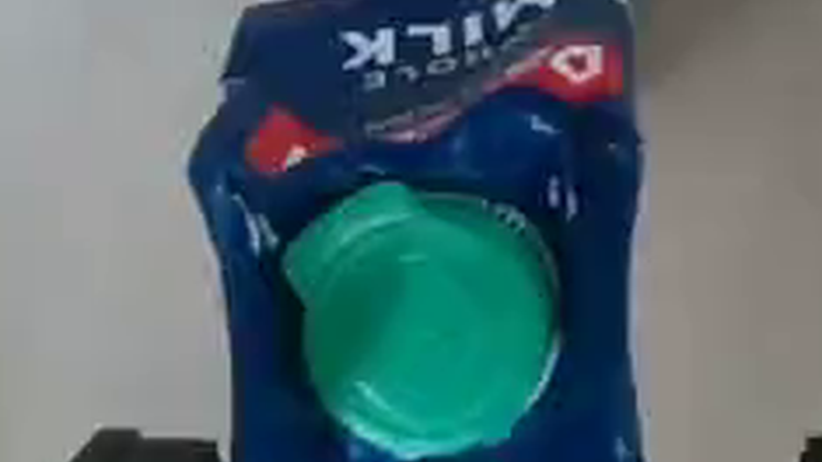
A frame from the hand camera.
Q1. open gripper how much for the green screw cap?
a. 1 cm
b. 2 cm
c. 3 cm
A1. c

